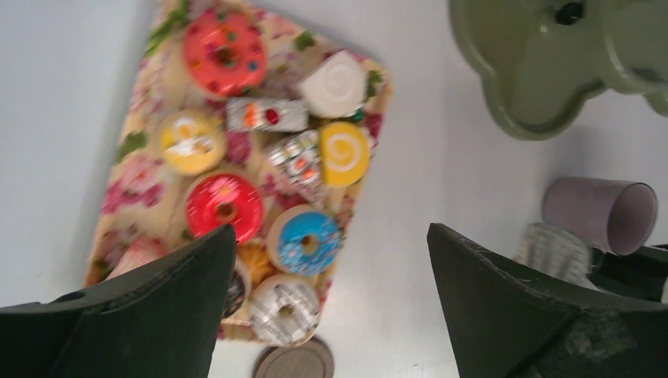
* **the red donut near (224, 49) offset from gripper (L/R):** Left: 3.4 inches
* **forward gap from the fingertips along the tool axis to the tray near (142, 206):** 3.6 inches
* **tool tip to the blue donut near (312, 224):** 6.4 inches
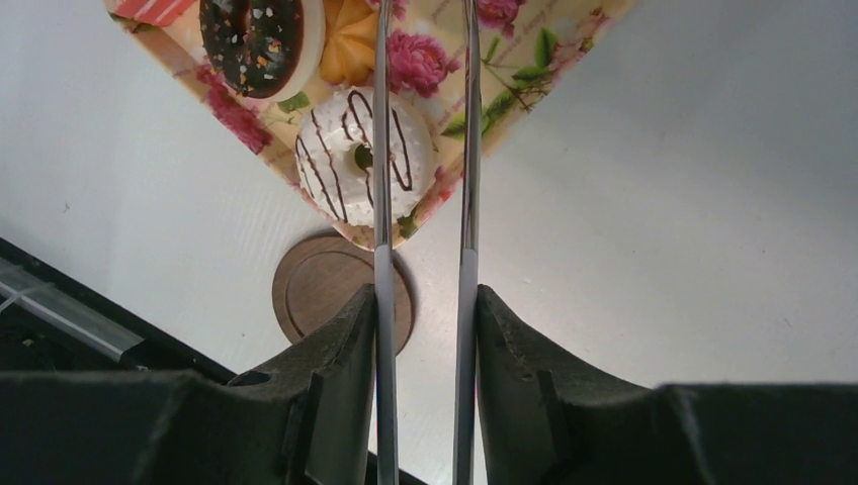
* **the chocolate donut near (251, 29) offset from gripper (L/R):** Left: 3.0 inches
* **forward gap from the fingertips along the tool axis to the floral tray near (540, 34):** 4.9 inches
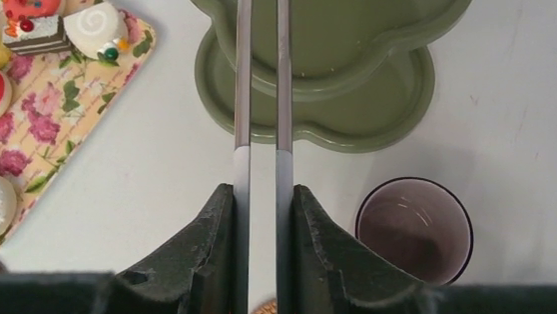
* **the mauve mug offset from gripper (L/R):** Right: 5.3 inches
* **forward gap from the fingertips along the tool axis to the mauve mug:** 4.5 inches
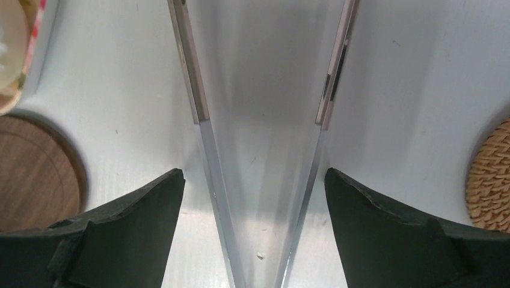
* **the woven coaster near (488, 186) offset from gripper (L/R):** Right: 5.1 inches
